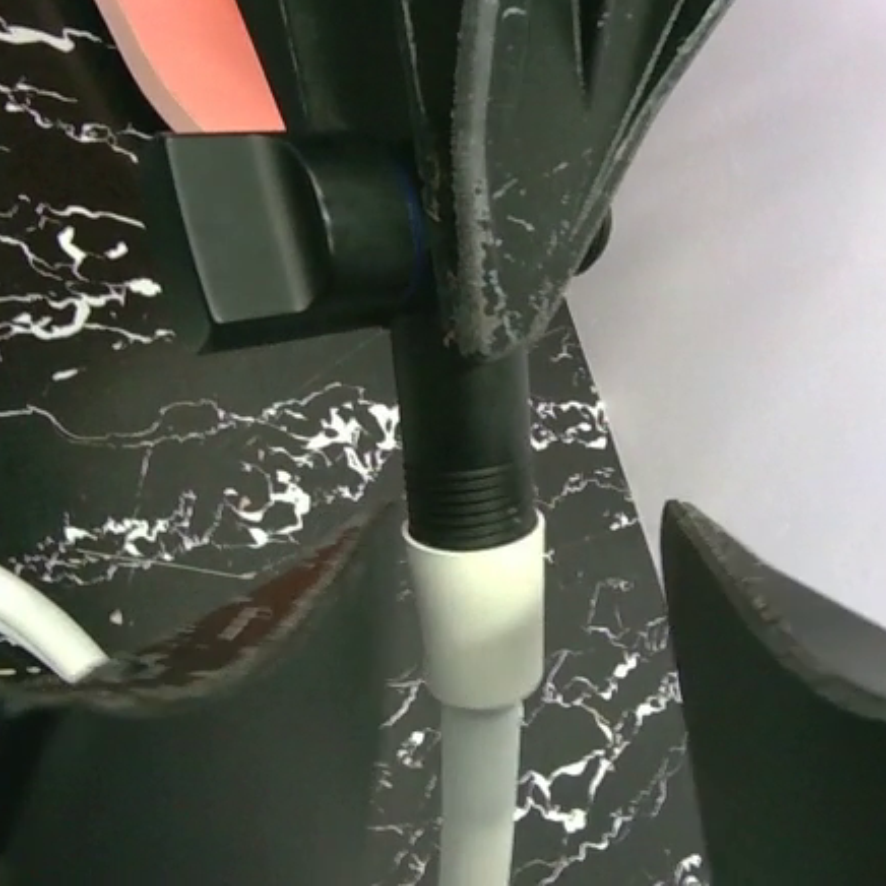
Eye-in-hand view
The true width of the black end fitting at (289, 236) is 3.1cm.
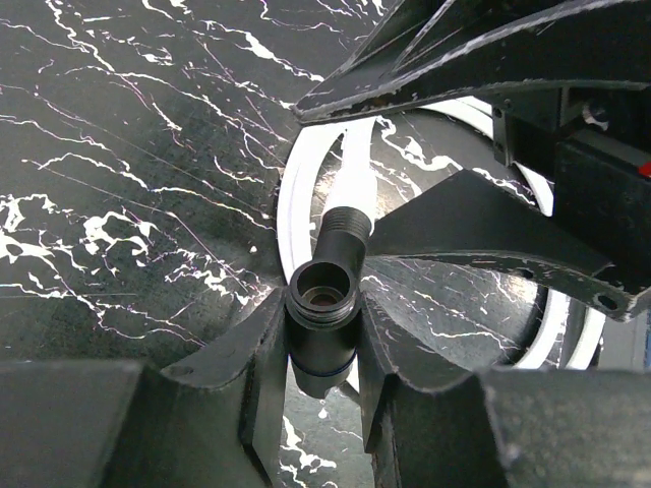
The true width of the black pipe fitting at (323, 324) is 2.2cm.
